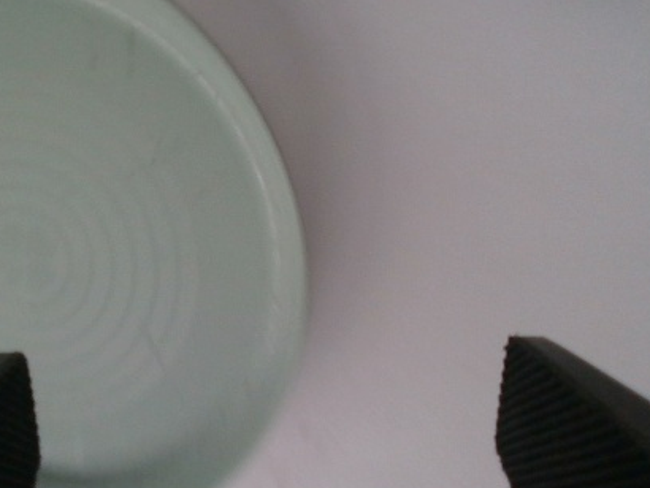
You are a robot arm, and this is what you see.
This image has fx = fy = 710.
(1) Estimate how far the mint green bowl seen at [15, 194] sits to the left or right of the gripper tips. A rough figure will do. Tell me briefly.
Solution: 73 mm left, more or less.
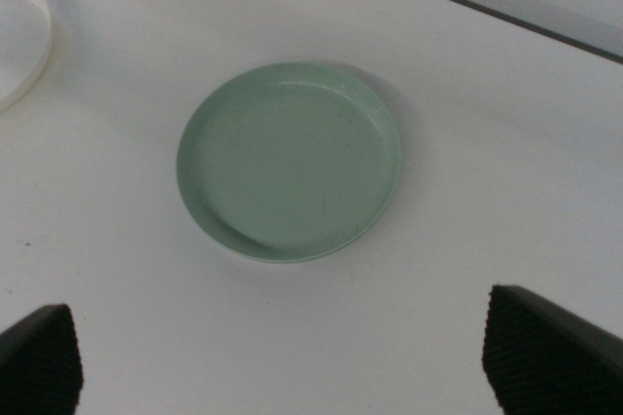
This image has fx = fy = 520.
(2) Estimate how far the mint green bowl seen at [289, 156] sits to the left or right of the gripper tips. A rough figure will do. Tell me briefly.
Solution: 15 mm right, more or less.
